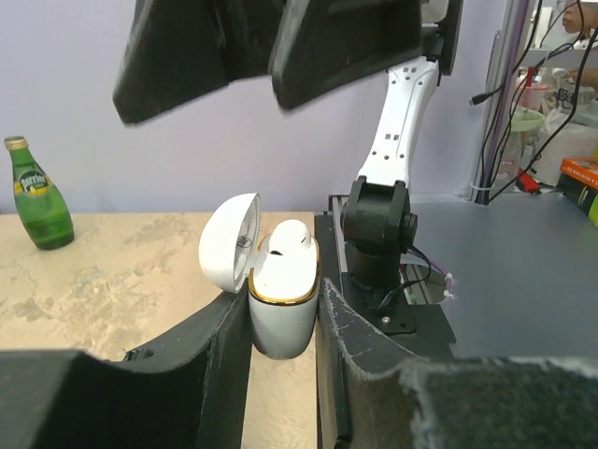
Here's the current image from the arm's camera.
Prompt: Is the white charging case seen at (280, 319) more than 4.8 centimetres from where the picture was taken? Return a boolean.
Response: True

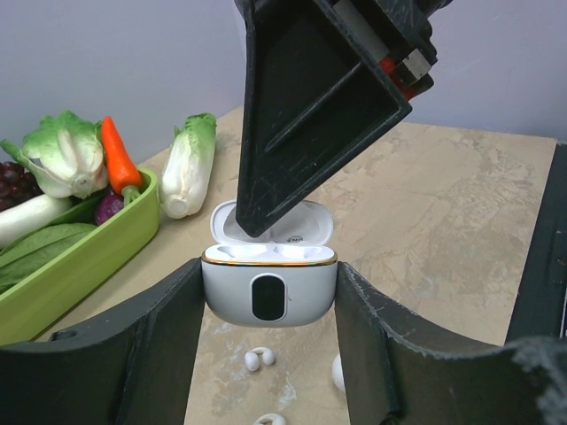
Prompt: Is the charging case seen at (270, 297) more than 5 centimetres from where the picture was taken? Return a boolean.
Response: True

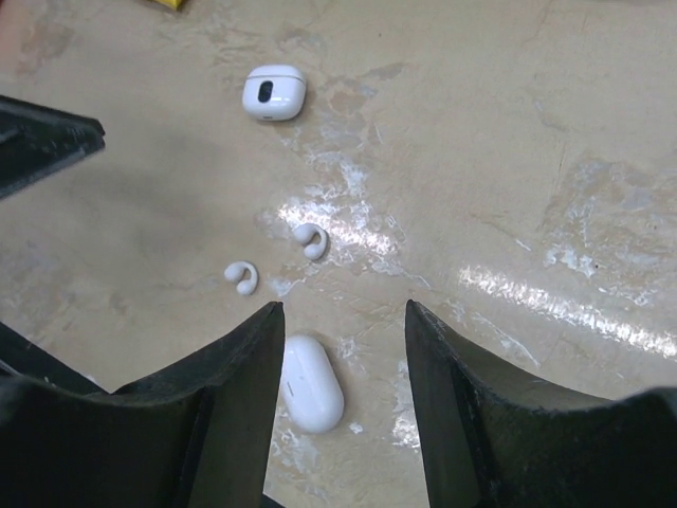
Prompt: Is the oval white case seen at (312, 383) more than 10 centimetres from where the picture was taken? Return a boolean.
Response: True

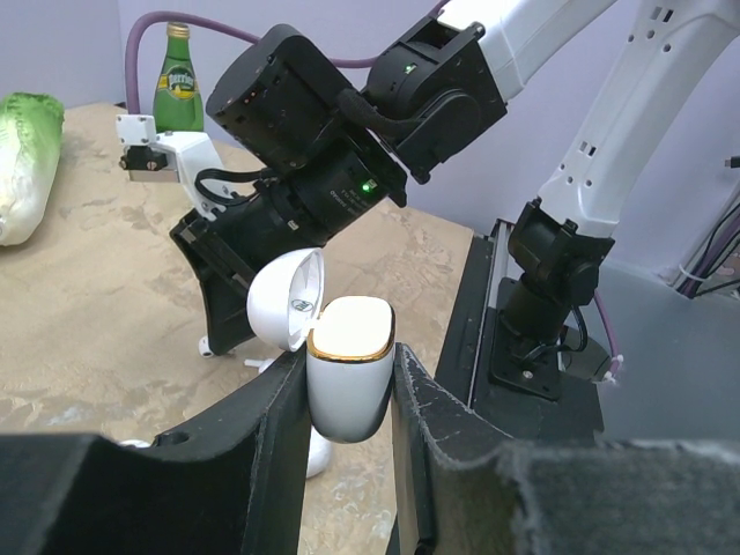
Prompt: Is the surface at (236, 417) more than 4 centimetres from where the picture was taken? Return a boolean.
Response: True

